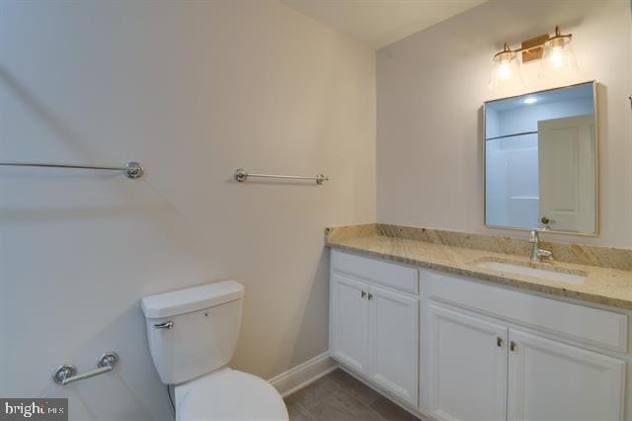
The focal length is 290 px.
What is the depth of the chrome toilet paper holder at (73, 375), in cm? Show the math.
Edge pixels: (52, 378), (119, 358)
Actual size ≈ 27.2 cm
Size in pixels = √((119 - 52)² + (378 - 358)²) = 70 px
Distance from the camera = focal length · actual size / size in pixels = 290 · 27.2 / 70 = 112.7 cm
